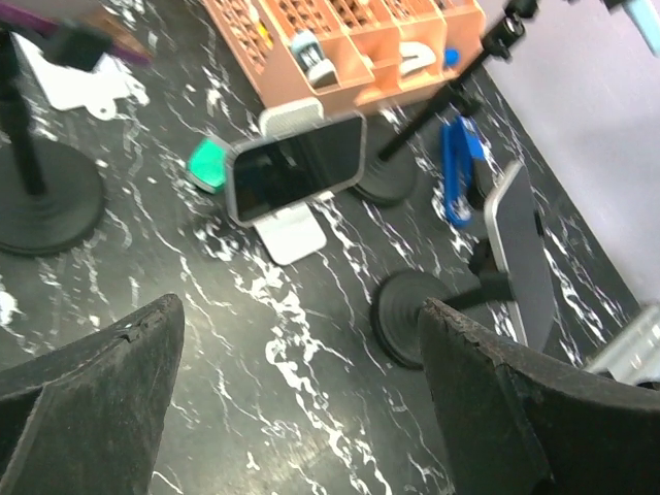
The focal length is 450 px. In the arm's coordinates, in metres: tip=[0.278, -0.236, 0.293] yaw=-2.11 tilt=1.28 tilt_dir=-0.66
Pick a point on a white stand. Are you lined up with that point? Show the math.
White stand: at (288, 229)
Going straight down, the gripper lands at: (184, 381)
Error right in the image ~ 0.091 m
Error up in the image ~ 0.158 m
Image right, in the arm's axes = (cos(yaw), sin(yaw)) = (cos(-2.11), sin(-2.11)) = (-0.513, -0.858)
Image up, in the arm's axes = (-sin(yaw), cos(yaw)) = (0.858, -0.513)
Move = error right * image right + error up * image up = 0.091 * (-0.513, -0.858) + 0.158 * (0.858, -0.513) = (0.089, -0.159) m
Target = tip + move = (0.278, -0.236) + (0.089, -0.159) = (0.367, -0.395) m
Length of the move = sqrt(0.089**2 + (-0.159)**2) = 0.182 m
Lined up (within 0.02 m)? 0.182 >= 0.02, so no
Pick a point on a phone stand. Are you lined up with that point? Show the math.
Phone stand: at (33, 191)
Going straight down, the gripper lands at: (184, 381)
Error right in the image ~ -0.144 m
Error up in the image ~ 0.148 m
Image right, in the arm's axes = (cos(yaw), sin(yaw)) = (cos(-2.11), sin(-2.11)) = (-0.513, -0.858)
Image up, in the arm's axes = (-sin(yaw), cos(yaw)) = (0.858, -0.513)
Move = error right * image right + error up * image up = -0.144 * (-0.513, -0.858) + 0.148 * (0.858, -0.513) = (0.201, 0.048) m
Target = tip + move = (0.278, -0.236) + (0.201, 0.048) = (0.479, -0.188) m
Length of the move = sqrt(0.201**2 + 0.048**2) = 0.207 m
Lined up (within 0.02 m)? 0.207 >= 0.02, so no
